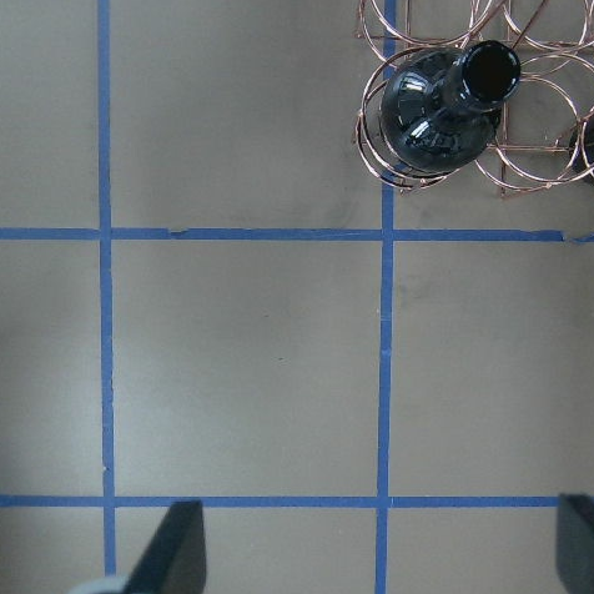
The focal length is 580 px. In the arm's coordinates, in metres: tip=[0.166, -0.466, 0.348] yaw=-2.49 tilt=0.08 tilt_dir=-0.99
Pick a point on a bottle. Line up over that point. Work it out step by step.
Bottle: at (443, 97)
Where the gripper would land: (346, 357)
Error right in the image ~ 0.045 m
Error up in the image ~ 0.157 m
Image right, in the arm's axes = (cos(yaw), sin(yaw)) = (cos(-2.49), sin(-2.49)) = (-0.795, -0.606)
Image up, in the arm's axes = (-sin(yaw), cos(yaw)) = (0.606, -0.795)
Move = error right * image right + error up * image up = 0.045 * (-0.795, -0.606) + 0.157 * (0.606, -0.795) = (0.059, -0.152) m
Goal = tip + move = (0.166, -0.466) + (0.059, -0.152) = (0.225, -0.618) m
Length of the move = sqrt(0.059**2 + (-0.152)**2) = 0.163 m
Lined up already (within 0.02 m)? 0.163 >= 0.02, so no
